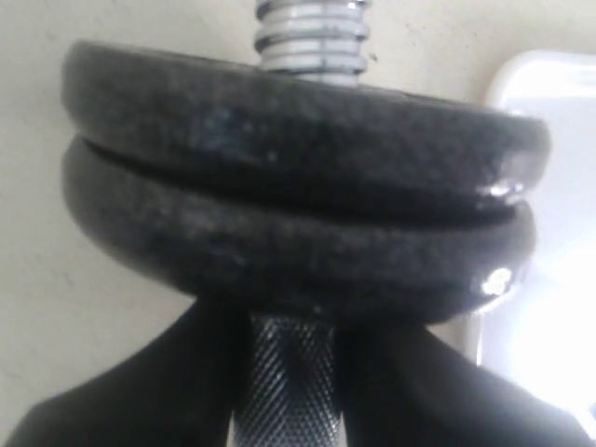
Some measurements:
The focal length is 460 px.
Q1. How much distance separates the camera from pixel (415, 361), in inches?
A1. Approximately 2.9 inches.

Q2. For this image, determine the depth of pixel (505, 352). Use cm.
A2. Approximately 23.3 centimeters.

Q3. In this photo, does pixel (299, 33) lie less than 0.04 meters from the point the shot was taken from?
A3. No.

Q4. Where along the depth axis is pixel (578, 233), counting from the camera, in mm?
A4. Approximately 255 millimeters.

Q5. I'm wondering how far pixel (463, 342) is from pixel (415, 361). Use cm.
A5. Approximately 15.8 centimeters.

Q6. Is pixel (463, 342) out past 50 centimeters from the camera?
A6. No.

